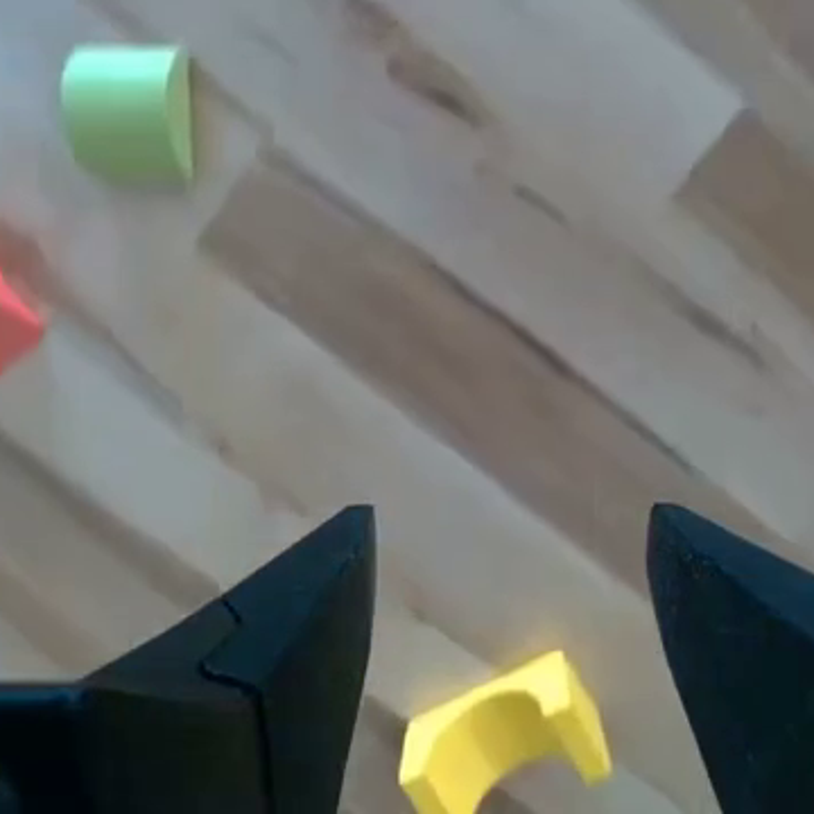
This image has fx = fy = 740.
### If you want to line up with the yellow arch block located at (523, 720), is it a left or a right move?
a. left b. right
b

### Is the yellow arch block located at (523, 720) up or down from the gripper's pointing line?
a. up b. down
b

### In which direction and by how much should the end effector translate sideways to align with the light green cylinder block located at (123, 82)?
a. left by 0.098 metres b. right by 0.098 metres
a

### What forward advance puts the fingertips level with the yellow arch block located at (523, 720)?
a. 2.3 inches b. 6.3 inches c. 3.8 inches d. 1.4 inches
c

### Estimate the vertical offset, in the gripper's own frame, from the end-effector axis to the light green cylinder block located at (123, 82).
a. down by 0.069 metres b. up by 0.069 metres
b

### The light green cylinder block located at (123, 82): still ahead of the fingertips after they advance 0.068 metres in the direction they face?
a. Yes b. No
a

